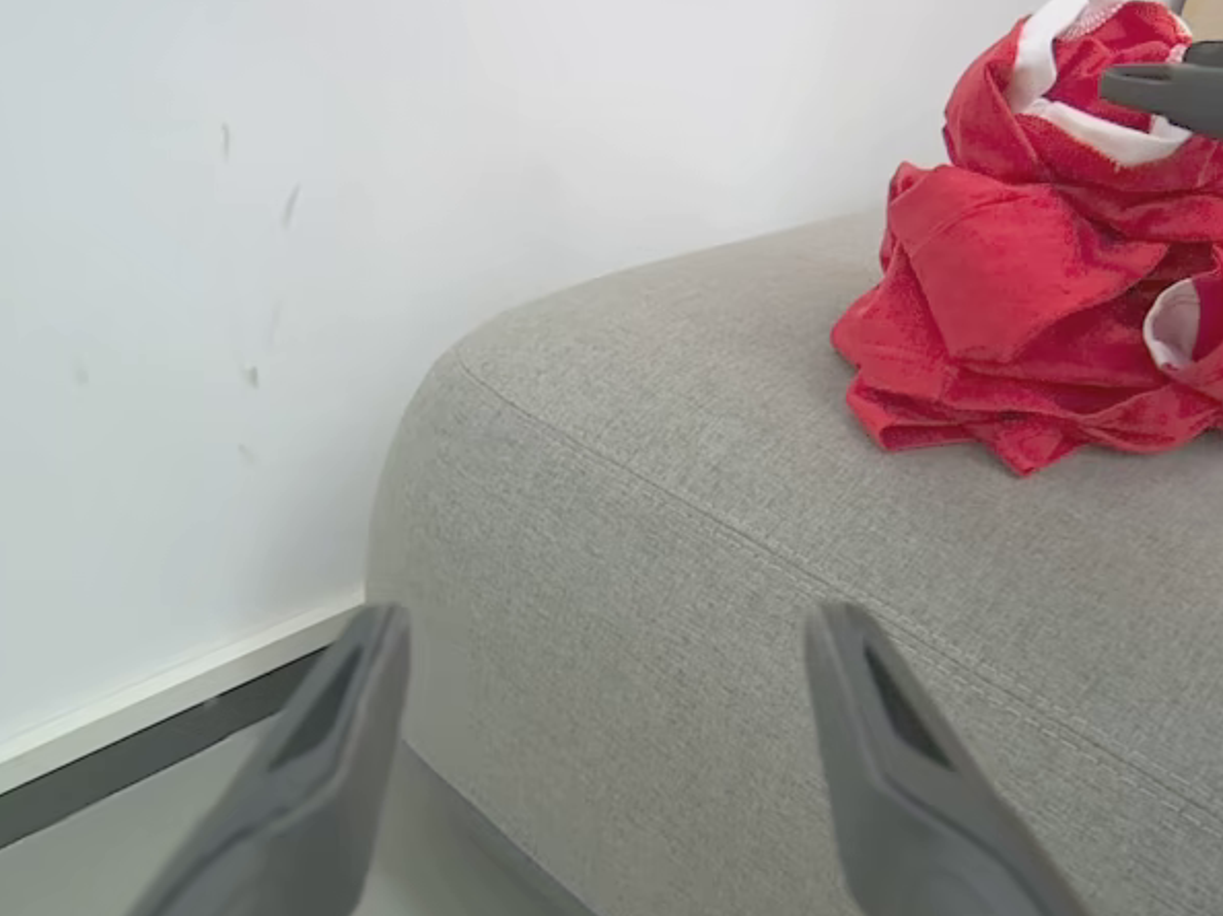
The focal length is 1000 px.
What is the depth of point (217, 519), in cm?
57.8
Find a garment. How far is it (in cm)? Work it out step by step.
Location: (1143, 287)
Opposite edges: (945, 144), (1214, 427)
Apparent size = sqrt((1214 - 945)**2 + (427 - 144)**2) = 390 px
Real size ~ 15.4 cm
Depth = focal length * real size / apparent size = 1000 * 15.4 / 390 = 39.5 cm
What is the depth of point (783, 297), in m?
0.50
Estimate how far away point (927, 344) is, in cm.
38.1
